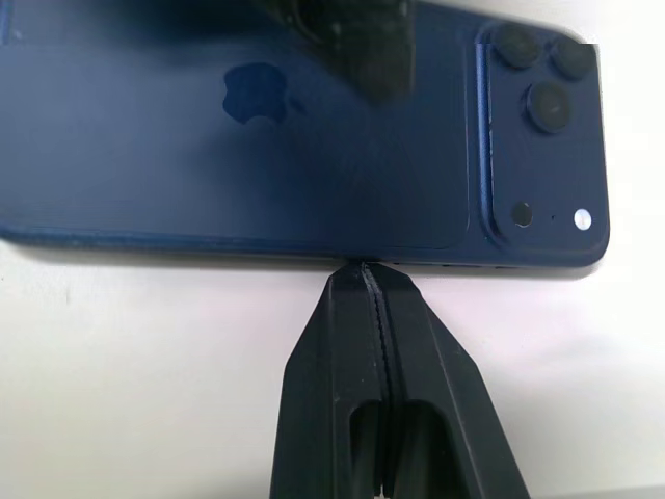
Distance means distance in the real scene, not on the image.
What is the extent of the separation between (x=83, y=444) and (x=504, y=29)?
14.2 cm

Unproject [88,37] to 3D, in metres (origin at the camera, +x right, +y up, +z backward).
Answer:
(-0.049, 0.044, -0.084)

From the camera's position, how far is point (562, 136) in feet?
0.37

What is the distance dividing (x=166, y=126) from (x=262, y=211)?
0.088ft

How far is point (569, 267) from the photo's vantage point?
109mm

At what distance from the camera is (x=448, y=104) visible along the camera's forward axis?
10.3cm

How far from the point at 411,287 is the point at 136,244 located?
55 millimetres

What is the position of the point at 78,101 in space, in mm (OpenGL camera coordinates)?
(-51, 30, -82)

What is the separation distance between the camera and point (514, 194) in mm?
105

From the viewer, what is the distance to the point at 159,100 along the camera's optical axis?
0.09 meters

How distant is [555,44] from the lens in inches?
4.48

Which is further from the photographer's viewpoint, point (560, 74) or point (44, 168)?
point (560, 74)

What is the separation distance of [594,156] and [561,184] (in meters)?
0.02

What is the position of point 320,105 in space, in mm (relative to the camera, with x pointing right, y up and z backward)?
(-2, 32, -92)

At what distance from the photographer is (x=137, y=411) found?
0.09 meters

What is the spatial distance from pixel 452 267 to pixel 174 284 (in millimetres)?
69

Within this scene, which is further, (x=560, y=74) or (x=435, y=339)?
(x=560, y=74)

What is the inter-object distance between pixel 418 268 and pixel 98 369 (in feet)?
0.25

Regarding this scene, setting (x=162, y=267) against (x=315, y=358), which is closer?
(x=315, y=358)

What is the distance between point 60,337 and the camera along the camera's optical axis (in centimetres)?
8.4

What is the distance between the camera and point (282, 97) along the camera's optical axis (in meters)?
0.09
